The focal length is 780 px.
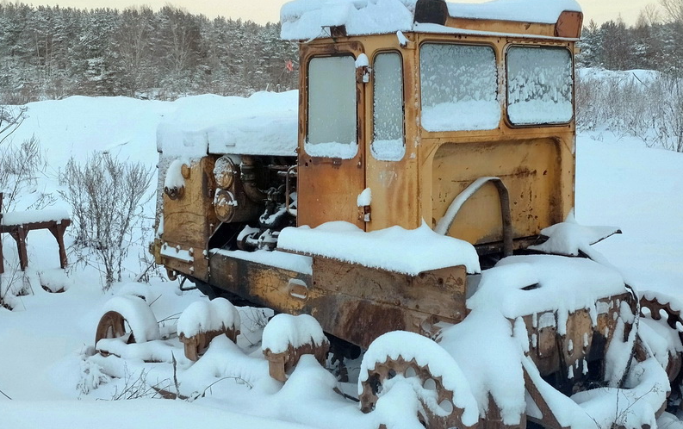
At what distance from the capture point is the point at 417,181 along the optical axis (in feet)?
13.4

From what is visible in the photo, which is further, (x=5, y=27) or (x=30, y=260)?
(x=5, y=27)

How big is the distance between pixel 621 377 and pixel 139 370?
291 cm

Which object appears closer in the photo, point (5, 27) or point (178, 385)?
point (178, 385)

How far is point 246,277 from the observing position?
541 cm

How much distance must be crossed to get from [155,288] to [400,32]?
13.5 feet

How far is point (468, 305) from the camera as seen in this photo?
404 centimetres

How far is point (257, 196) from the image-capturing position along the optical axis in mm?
5838

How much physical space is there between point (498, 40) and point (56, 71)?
37.1 m

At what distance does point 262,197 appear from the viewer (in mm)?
5864

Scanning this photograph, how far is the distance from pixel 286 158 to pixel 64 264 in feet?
10.1

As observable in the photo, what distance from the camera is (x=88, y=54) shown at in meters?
40.1

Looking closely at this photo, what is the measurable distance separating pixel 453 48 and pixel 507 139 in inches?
26.5

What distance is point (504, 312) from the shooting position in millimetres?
3900

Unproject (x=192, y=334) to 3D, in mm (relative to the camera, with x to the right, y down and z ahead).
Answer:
(-924, 746, 4891)

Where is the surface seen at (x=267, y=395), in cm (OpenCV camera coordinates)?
(-41, 100, 436)

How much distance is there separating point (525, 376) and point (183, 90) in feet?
111

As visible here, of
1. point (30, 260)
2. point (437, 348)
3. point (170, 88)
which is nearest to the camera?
point (437, 348)

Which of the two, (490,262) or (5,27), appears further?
(5,27)

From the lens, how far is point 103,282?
7875 millimetres

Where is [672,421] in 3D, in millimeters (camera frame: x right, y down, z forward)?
(1881, 1178, 4442)

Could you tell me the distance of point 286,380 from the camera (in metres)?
4.43

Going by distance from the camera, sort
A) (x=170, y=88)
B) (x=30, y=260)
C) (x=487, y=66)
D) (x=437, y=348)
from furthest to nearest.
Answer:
(x=170, y=88) > (x=30, y=260) > (x=487, y=66) > (x=437, y=348)
